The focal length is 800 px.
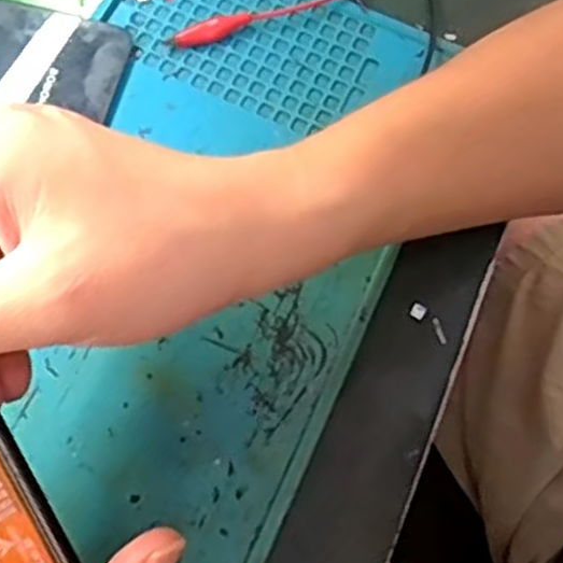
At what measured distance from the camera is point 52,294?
0.198 metres

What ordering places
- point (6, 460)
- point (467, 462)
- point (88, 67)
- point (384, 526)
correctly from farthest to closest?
point (467, 462)
point (88, 67)
point (384, 526)
point (6, 460)

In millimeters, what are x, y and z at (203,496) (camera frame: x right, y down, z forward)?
(-28, 75, 302)

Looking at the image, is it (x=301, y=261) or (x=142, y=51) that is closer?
(x=301, y=261)

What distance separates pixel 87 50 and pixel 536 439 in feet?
1.323

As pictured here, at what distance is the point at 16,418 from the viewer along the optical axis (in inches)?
12.04

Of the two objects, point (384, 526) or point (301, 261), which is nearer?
point (301, 261)

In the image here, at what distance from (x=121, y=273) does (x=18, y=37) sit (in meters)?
0.187

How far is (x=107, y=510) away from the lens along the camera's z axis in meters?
0.300

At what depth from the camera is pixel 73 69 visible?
1.095 feet

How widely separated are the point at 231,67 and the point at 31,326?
0.184 m

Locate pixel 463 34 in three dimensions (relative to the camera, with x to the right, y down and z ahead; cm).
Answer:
(8.2, -11.1, 35.0)

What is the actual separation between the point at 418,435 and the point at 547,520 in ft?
1.013

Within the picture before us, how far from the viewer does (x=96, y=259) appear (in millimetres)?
200

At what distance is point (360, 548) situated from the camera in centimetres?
30.2

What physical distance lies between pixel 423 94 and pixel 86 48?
16.0 centimetres

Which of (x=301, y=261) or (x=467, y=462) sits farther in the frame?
(x=467, y=462)

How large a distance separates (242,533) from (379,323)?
9.1 centimetres

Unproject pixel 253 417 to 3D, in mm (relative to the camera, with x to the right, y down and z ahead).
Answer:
(-11, 49, 309)

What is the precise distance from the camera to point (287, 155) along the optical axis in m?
0.237

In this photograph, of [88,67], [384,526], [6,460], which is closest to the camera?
[6,460]

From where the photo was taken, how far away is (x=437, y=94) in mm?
257

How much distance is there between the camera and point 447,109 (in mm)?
257
